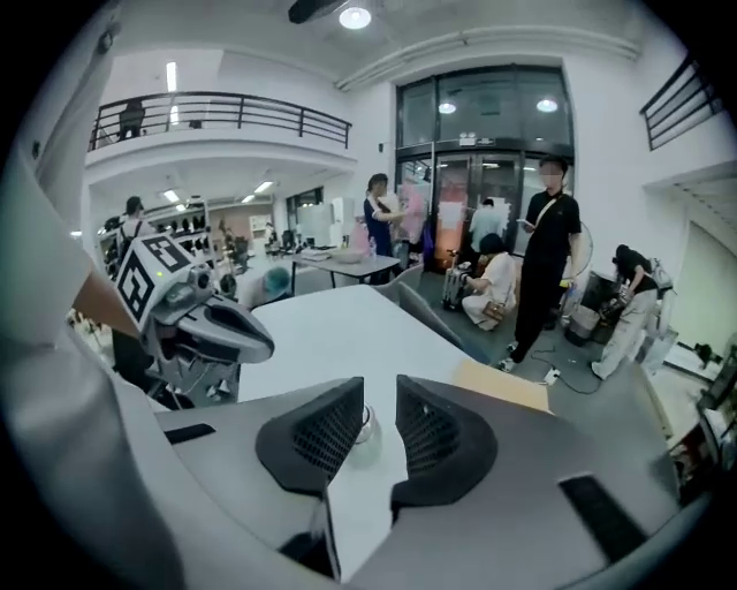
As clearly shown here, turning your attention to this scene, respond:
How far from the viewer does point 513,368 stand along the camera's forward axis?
1.376 metres

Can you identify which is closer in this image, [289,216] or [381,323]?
[381,323]

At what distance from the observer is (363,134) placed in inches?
147.38

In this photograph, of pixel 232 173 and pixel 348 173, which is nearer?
pixel 232 173

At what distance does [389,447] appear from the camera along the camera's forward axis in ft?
0.888

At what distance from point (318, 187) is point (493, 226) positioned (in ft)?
16.866

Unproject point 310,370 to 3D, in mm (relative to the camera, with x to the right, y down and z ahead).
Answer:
(-182, 212, 446)

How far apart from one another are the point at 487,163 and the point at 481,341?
3.414m

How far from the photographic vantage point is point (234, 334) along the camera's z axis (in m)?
0.151

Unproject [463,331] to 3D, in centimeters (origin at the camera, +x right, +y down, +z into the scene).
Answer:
(108.7, 45.3, 198.4)

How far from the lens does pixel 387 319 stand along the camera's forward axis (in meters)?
0.681

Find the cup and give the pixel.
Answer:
(366,424)

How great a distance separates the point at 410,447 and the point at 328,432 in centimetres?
5.6

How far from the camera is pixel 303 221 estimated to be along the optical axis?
16.563ft

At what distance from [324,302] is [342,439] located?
0.765 meters

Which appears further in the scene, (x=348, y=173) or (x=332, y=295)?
(x=348, y=173)

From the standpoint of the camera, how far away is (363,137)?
3.781 m

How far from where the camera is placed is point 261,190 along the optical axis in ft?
14.362
